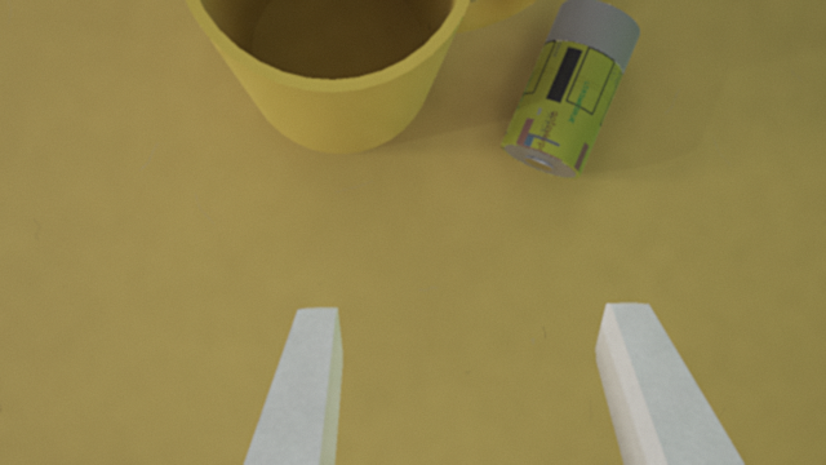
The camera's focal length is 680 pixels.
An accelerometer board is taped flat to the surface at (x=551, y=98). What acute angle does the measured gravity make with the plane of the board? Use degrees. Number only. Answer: 61
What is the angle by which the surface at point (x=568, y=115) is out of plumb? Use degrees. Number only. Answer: 90
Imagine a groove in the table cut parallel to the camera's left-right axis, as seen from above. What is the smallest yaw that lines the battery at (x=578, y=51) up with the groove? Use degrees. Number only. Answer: 66
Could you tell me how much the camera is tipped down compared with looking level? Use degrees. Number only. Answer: 85
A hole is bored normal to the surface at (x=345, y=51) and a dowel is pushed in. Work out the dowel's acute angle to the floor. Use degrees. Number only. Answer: 90
